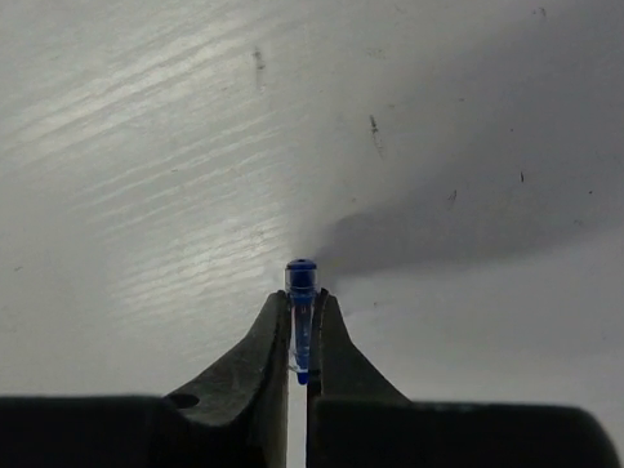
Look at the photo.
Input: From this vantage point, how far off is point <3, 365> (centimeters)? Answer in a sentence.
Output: In this image, the depth of point <3, 365> is roughly 19.8cm.
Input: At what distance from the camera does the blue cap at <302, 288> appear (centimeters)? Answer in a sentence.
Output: The range from the camera to the blue cap at <302, 288> is 14.2cm.
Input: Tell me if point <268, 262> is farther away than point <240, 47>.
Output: Yes.
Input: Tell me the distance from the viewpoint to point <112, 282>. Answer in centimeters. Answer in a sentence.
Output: Point <112, 282> appears at a camera distance of 17.4cm.
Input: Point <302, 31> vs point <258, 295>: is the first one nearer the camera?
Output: Yes.
